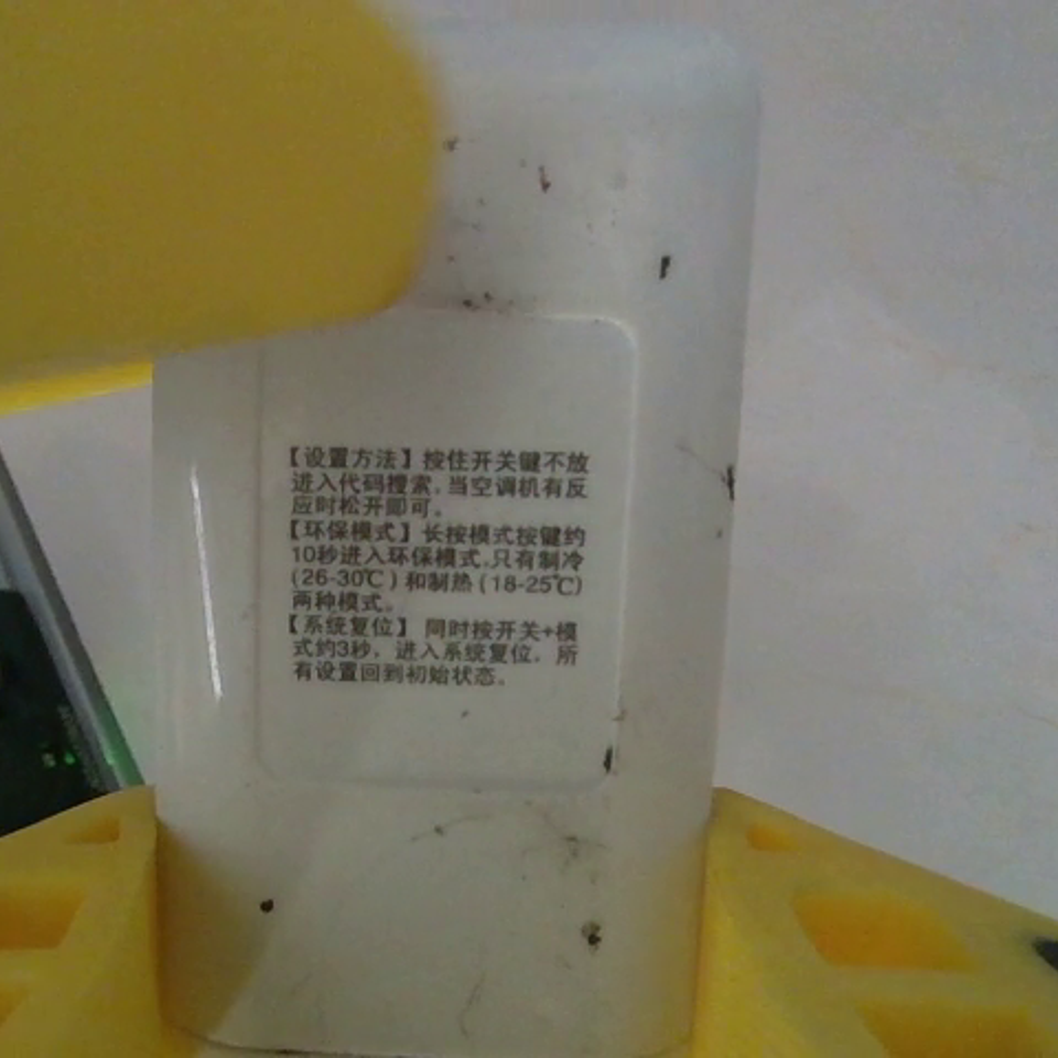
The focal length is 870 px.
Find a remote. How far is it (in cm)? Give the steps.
Pixel: (627, 210)
Opposite edges: (155, 517), (727, 558)
Apparent size = √((727 - 155)² + (558 - 517)²) = 573 px
Real size ≈ 5.0 cm
Depth = focal length · real size / apparent size = 870 · 5.0 / 573 = 7.6 cm
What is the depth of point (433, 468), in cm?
7.5
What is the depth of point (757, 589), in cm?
23.9
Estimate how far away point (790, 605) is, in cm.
23.4
